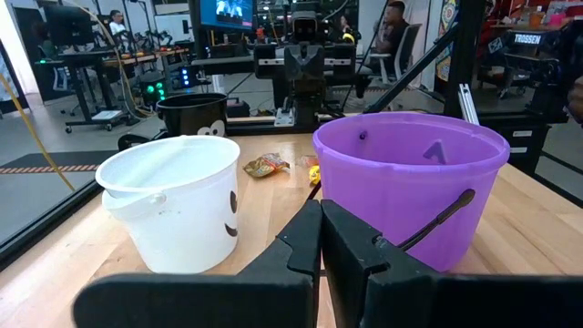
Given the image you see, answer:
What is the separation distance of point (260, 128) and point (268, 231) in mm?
420

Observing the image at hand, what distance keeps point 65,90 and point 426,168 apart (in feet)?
21.14

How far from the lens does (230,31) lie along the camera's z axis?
4.865 feet

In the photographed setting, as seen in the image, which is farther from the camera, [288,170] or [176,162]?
[288,170]

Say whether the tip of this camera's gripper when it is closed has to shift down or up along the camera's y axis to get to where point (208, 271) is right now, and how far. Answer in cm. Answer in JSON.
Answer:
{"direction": "down", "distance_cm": 9.5}

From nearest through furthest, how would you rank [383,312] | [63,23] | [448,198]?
[383,312]
[448,198]
[63,23]

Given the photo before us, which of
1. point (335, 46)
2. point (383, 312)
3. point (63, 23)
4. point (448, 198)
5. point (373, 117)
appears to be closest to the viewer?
point (383, 312)

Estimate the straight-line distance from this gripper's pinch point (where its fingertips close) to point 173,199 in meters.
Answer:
0.19

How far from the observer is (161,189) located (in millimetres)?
255

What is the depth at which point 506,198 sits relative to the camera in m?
0.42

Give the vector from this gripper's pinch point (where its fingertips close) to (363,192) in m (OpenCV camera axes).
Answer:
(0.048, 0.002, 0.137)

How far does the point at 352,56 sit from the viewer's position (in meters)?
0.55

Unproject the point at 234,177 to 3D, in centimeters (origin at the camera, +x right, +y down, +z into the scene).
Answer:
(-6.5, 1.1, 32.3)

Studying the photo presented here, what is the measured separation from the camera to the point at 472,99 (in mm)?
683

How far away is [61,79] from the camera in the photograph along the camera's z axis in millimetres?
4905

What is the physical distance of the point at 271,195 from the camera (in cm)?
46.8

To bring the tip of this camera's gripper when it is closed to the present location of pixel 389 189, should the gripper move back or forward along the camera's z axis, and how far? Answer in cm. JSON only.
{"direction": "forward", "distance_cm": 12.2}

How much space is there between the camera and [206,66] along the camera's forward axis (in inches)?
52.53

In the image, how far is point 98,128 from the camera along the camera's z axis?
4188 millimetres

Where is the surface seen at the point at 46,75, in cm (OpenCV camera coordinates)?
(-406.8, -150.9, 479.0)

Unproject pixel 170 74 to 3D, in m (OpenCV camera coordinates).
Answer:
(-2.162, -1.631, 5.160)

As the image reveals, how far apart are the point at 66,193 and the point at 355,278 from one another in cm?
300.3

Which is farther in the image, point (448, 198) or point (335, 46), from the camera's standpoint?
point (335, 46)

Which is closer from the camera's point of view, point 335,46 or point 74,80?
point 335,46

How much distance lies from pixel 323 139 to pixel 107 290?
0.30 metres

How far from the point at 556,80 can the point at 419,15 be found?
16.309 ft

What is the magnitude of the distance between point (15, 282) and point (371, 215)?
38.2 cm
